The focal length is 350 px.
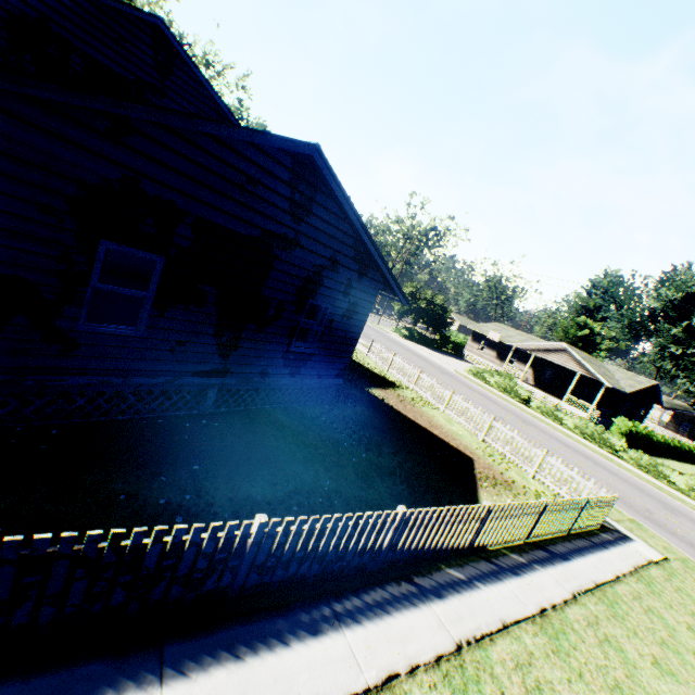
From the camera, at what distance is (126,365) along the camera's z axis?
22.2 ft

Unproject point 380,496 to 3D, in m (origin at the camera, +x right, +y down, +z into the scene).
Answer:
(0.79, 3.55, 8.27)

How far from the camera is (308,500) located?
712cm

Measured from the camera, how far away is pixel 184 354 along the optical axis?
7.57 meters

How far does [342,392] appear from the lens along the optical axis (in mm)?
14391

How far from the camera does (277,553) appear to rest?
4652mm

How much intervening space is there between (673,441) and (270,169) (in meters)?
47.4

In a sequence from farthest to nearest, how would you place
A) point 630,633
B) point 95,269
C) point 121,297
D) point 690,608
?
point 121,297 → point 690,608 → point 630,633 → point 95,269

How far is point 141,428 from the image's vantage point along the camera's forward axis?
279 inches

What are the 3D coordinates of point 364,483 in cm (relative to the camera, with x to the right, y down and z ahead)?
(41, 334, 852)

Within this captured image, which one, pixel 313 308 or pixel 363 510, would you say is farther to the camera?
pixel 313 308

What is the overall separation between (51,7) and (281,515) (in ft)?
53.1

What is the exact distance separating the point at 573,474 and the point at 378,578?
10.3 metres

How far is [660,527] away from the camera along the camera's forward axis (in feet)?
46.7

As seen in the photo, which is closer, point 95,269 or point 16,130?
point 16,130

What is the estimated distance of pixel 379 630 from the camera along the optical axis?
16.1 ft

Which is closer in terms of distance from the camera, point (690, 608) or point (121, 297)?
point (690, 608)

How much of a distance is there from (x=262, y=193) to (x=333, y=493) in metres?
6.64

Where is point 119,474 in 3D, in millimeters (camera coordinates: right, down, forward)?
(-3823, 2126, 5840)

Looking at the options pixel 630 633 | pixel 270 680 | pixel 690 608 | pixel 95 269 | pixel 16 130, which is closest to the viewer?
pixel 270 680

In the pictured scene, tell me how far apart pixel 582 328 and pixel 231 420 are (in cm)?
5799

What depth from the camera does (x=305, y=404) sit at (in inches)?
462

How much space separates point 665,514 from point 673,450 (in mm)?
28871
